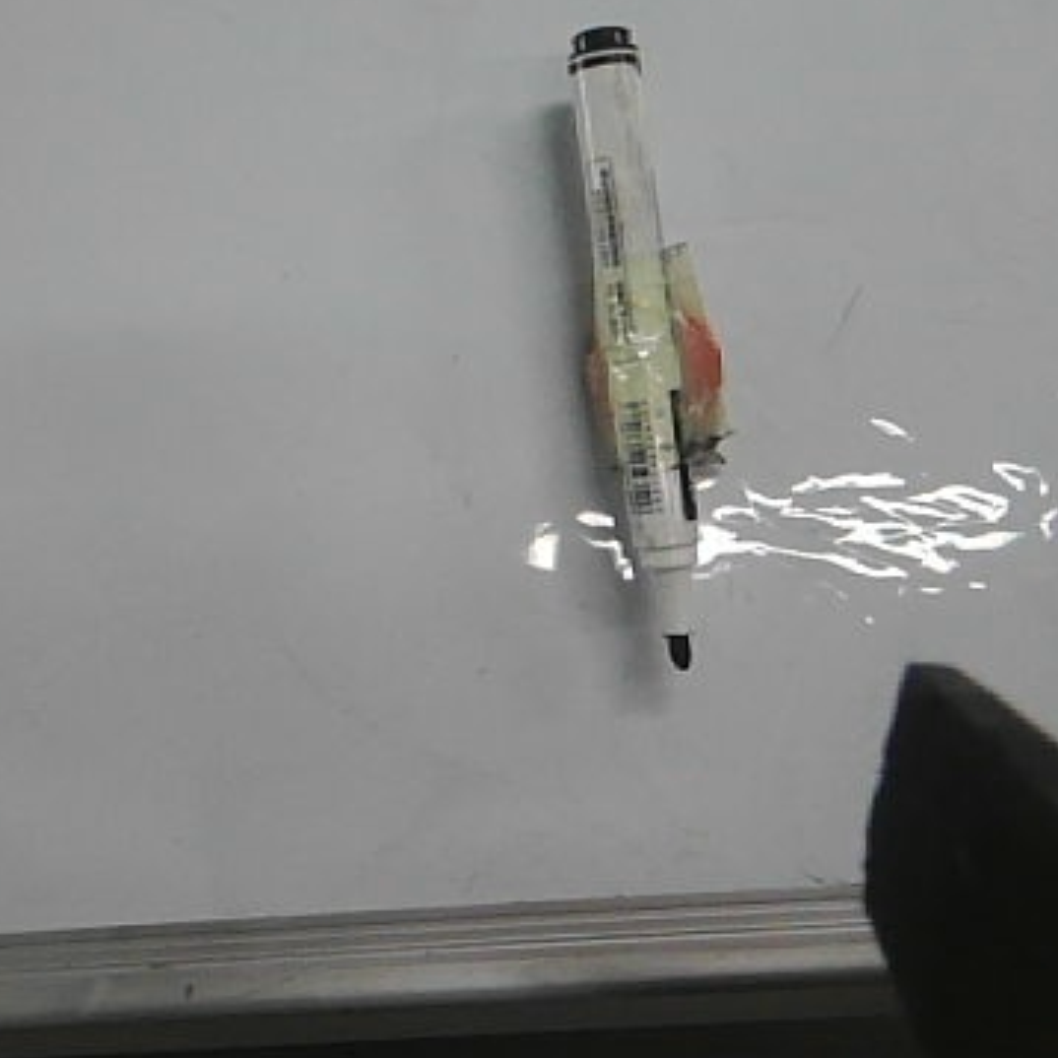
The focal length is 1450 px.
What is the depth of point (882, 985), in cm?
31.9
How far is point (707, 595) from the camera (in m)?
0.328
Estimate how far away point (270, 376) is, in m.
0.334
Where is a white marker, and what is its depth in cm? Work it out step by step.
Position in the image: (607, 69)
Edges: (596, 27), (679, 666)
Apparent size = √((679 − 596)² + (666 − 27)²) = 644 px
Actual size ≈ 13.8 cm
Distance = focal length × actual size / apparent size = 1450 × 13.8 / 644 = 31.1 cm
